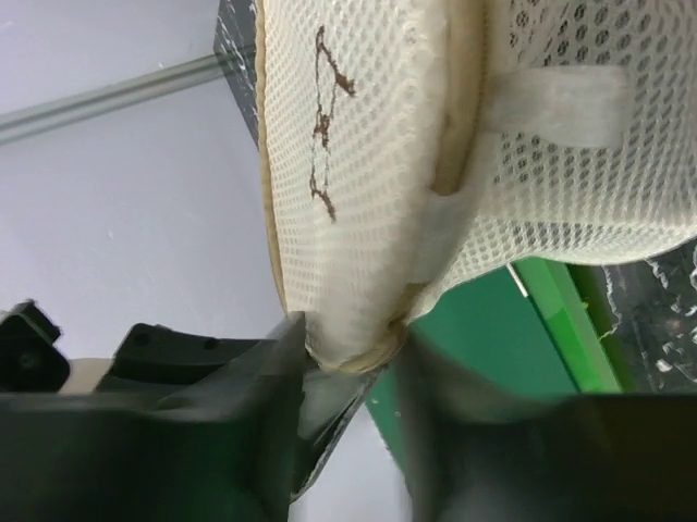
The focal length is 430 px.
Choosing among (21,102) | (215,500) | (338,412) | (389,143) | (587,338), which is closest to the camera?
(215,500)

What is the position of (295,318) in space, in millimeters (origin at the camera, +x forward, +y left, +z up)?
(135, 18, -17)

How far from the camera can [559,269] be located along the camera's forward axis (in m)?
0.24

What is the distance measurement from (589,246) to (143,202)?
0.71 meters

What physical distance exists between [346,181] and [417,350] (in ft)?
0.16

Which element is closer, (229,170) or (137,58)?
(137,58)

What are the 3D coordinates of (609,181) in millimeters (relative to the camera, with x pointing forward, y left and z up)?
(121, -73, 24)

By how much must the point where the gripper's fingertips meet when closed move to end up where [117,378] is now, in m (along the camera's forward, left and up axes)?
(0.033, 0.100, -0.030)

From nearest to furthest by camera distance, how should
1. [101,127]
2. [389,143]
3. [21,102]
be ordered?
[389,143]
[21,102]
[101,127]

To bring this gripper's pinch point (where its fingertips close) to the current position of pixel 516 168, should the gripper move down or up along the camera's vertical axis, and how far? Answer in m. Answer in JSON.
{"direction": "up", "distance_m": 0.045}

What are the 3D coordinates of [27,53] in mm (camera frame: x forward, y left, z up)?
(514, 396, 258)

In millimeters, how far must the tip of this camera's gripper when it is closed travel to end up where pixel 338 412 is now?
44

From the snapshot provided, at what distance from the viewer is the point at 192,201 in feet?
2.38

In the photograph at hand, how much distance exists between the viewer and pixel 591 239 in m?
0.13

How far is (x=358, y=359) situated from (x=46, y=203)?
0.72 m

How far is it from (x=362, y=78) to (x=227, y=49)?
0.62 metres

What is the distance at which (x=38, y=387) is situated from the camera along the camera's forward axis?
0.609 ft

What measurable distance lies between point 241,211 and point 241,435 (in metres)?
0.72

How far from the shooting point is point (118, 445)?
38 millimetres

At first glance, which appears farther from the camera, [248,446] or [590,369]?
[590,369]

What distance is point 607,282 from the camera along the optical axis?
22.9 centimetres

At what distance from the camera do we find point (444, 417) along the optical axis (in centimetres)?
6.6

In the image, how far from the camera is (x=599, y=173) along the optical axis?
118 mm

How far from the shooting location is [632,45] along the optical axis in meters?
0.10

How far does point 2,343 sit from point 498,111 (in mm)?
207

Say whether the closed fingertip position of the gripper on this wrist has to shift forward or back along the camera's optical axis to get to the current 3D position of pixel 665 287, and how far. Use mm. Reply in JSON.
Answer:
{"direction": "forward", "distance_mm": 52}
